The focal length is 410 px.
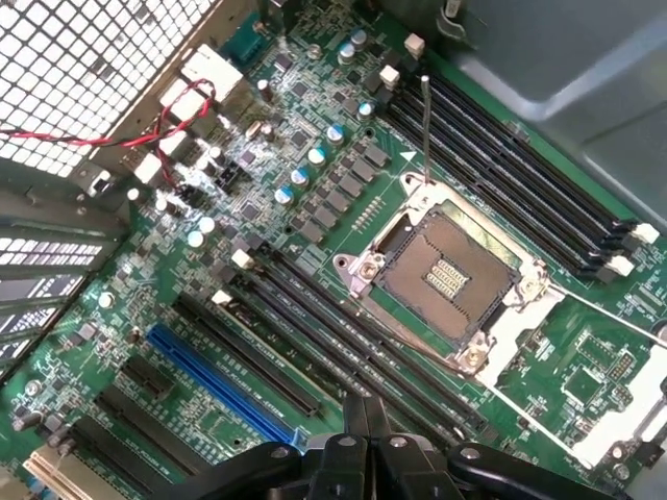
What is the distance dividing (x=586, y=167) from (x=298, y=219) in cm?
15.4

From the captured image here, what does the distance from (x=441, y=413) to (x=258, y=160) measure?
6.39 inches

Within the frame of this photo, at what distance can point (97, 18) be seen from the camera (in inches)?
5.33

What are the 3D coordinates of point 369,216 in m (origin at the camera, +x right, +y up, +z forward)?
(0.019, 0.020, 0.217)

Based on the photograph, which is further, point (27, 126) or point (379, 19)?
point (379, 19)

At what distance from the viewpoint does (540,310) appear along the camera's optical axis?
205 millimetres

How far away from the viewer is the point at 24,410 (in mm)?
212

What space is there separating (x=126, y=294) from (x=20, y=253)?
67 millimetres

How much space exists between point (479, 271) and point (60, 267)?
0.202m

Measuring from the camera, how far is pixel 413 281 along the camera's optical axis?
0.702 feet

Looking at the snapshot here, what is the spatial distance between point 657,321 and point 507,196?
4.10 inches

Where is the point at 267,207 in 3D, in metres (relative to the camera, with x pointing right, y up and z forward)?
(-0.034, 0.025, 0.217)

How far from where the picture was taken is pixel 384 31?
0.220m

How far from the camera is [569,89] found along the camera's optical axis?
0.182m

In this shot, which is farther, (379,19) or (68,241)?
(379,19)

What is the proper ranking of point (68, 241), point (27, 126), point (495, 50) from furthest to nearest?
point (495, 50) > point (68, 241) > point (27, 126)

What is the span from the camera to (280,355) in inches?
8.41

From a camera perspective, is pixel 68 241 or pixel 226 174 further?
pixel 226 174

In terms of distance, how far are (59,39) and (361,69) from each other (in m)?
0.139

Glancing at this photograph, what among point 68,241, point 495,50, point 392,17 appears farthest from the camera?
point 392,17

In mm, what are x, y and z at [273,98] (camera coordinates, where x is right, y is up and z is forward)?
(-31, 83, 218)

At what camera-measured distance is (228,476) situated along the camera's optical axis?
0.089m

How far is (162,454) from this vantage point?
0.690ft
